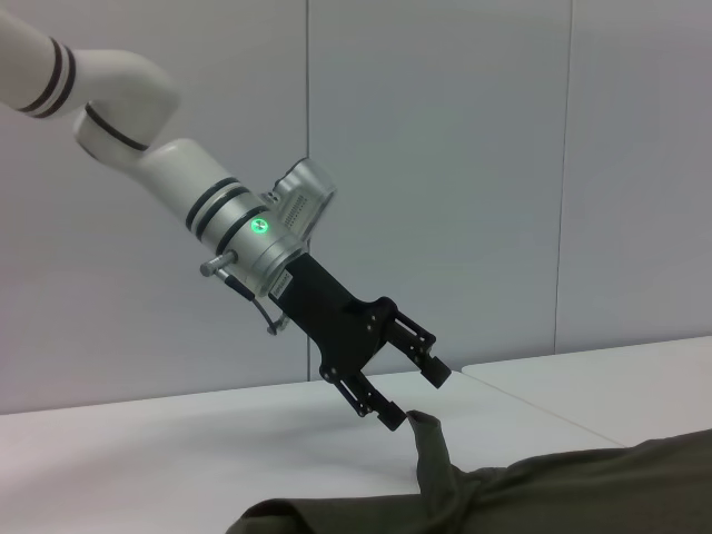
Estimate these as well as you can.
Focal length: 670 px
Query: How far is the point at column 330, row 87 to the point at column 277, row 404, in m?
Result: 0.390m
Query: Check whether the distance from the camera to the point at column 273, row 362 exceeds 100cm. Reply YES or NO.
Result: NO
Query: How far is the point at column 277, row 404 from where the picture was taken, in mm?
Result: 767mm
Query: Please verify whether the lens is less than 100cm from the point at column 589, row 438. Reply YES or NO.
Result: YES
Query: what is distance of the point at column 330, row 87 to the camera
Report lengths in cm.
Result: 83.7cm
